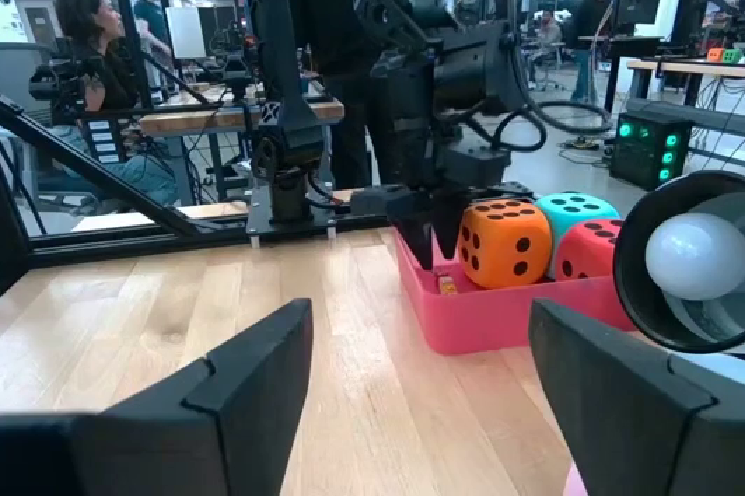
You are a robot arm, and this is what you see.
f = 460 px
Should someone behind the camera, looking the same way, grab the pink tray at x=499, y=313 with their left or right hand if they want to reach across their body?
Left
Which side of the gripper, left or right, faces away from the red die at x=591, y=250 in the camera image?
Left
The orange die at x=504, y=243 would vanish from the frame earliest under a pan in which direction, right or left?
Left
